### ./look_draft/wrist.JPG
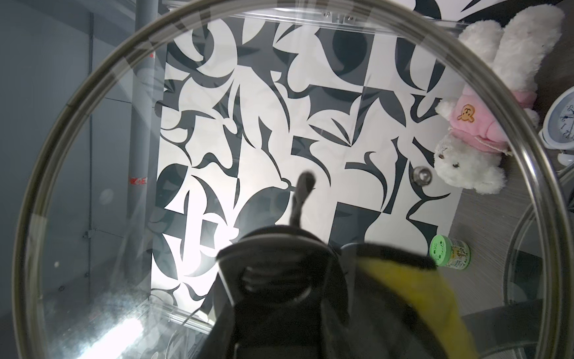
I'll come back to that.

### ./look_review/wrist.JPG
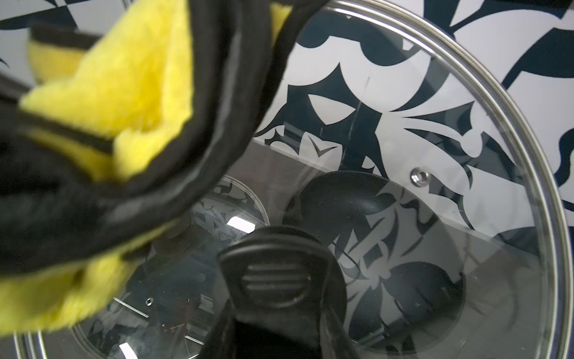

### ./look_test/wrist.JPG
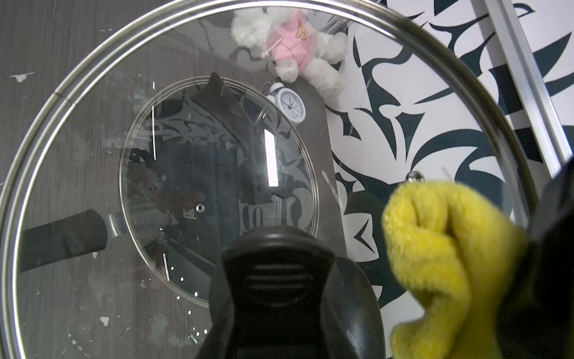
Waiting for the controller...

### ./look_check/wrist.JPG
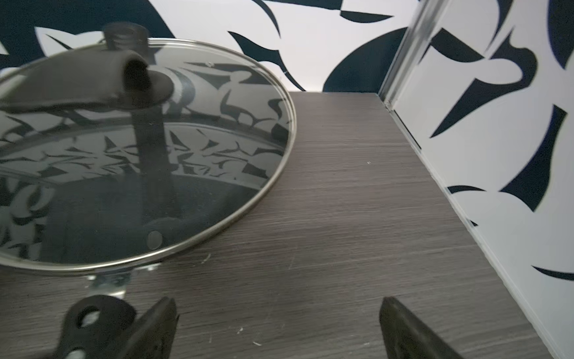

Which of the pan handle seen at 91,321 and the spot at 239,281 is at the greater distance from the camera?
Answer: the spot at 239,281
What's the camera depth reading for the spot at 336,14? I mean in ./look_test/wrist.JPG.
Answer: ~13.2 cm
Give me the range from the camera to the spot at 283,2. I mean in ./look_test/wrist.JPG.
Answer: ~13.1 cm
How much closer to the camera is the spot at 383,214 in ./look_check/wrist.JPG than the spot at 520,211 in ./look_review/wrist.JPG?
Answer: 16.3 cm
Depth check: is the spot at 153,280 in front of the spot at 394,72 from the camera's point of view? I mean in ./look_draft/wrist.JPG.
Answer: no
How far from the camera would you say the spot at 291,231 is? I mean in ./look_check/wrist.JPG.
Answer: ~25.9 cm
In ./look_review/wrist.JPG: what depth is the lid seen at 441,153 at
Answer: ~46.1 cm
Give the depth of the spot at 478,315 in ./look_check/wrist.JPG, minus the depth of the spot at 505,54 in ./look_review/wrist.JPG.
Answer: -10.8 cm
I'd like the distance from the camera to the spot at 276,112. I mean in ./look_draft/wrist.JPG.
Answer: ~69.8 cm
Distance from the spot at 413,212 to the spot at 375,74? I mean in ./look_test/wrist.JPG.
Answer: ~62.2 cm
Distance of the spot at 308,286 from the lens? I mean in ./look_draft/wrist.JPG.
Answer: ~8.1 cm
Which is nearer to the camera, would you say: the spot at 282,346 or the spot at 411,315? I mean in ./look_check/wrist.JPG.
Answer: the spot at 411,315
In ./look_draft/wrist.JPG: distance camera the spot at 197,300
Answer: ~82.4 cm
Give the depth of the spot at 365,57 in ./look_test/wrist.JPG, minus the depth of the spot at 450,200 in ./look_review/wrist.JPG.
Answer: 12.0 cm
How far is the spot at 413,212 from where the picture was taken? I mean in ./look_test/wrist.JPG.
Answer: ~8.5 cm
